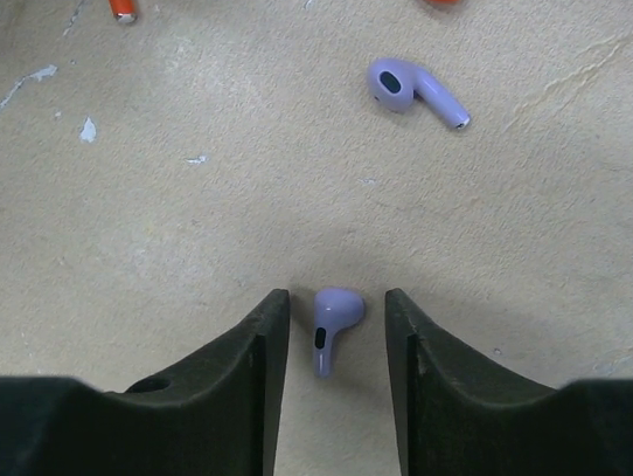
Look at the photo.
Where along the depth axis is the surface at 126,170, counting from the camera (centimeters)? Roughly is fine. That's 15 centimeters.
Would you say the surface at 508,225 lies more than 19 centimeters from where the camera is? no
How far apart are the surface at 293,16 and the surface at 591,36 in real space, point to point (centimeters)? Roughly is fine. Close to 9 centimeters.
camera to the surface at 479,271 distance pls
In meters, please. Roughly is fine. Looks like 0.15 meters.
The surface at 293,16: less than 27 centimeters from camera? yes
